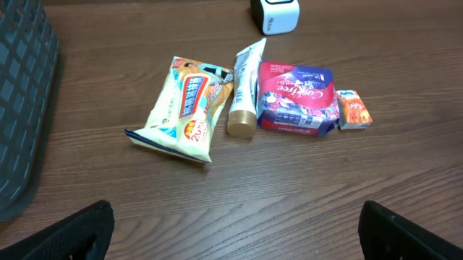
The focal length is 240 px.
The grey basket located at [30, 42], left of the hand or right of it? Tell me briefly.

It's left for the grey basket.

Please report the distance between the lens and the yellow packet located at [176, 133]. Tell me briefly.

About 35.5 cm.

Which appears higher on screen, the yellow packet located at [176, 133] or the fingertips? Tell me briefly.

The yellow packet located at [176, 133] is higher in the picture.

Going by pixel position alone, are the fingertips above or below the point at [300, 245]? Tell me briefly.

The fingertips appear above the point at [300, 245] in the photo.

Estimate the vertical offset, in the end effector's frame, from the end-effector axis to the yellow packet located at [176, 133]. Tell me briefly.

Move 8.7 cm down.

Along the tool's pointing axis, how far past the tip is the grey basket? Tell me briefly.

Close to 27.9 cm.

